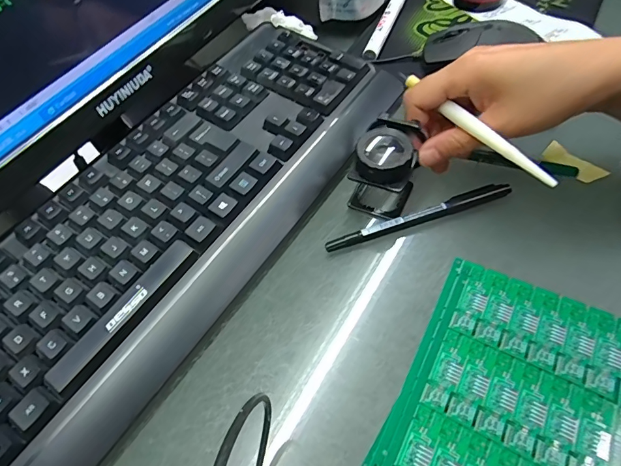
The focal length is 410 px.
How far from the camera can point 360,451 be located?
0.223 m

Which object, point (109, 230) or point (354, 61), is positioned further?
point (354, 61)

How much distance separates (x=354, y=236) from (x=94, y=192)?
194 mm

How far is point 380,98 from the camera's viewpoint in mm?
378

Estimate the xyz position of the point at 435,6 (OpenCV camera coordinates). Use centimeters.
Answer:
(14.3, -26.1, 48.4)

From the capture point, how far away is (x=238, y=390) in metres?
0.246

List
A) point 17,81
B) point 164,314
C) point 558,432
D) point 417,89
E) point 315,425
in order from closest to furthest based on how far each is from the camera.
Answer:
point 558,432 < point 315,425 < point 164,314 < point 417,89 < point 17,81

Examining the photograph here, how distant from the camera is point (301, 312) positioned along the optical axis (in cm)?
27.3

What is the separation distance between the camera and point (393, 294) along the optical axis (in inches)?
10.91

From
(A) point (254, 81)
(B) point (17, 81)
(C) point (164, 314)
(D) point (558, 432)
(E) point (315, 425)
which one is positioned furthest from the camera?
(B) point (17, 81)

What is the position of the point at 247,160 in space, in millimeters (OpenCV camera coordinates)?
(-49, -56, 315)

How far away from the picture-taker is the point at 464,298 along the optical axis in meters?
0.234

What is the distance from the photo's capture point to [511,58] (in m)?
0.260

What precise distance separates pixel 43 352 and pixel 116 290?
0.053 metres

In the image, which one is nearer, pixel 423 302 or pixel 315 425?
pixel 315 425

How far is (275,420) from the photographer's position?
23.5 centimetres

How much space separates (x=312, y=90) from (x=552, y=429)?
0.290m

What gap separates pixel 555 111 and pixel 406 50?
0.696 feet

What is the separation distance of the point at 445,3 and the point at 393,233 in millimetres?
337

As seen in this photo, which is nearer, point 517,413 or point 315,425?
point 517,413

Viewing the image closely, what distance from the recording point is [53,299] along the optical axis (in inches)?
9.81

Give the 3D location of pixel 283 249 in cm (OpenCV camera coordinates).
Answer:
(-2.1, 1.2, 30.3)

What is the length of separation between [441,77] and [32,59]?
1.579ft
